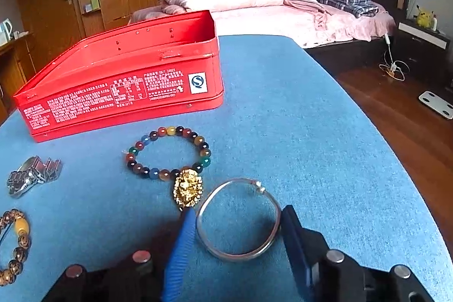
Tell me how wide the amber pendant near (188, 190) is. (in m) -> Approx. 0.020 metres.
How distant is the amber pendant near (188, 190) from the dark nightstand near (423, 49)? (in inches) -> Approx. 81.7 inches.
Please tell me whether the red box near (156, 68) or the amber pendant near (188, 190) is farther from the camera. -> The red box.
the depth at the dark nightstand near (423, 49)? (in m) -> Approx. 1.281 metres.
